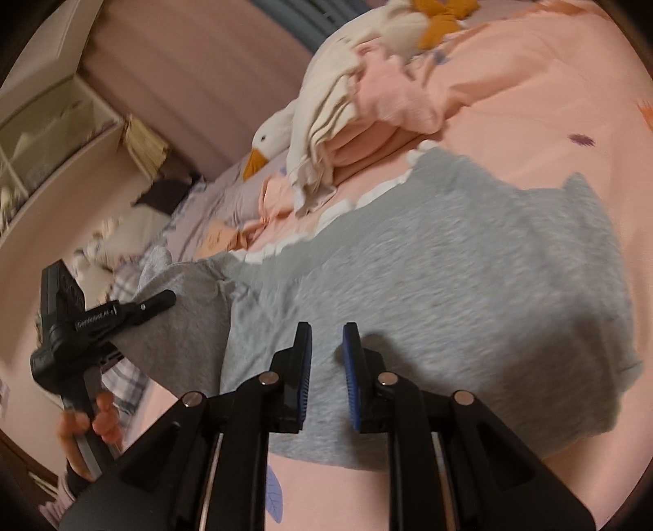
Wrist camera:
From where this photo was taken, how far away is the spot at pixel (167, 100)? In millimeters, please. 1002
Depth-wise, which is further back, the spot at pixel (261, 389) or the grey garment at (449, 294)? grey garment at (449, 294)
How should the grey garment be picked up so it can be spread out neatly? Grip it gently by two opposite edges and lift it slowly so the fabric hangs open without bunching.
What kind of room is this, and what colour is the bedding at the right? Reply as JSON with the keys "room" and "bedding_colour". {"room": "bedroom", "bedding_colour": "peach pink"}
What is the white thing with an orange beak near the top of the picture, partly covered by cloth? It looks like a plush duck or goose toy.
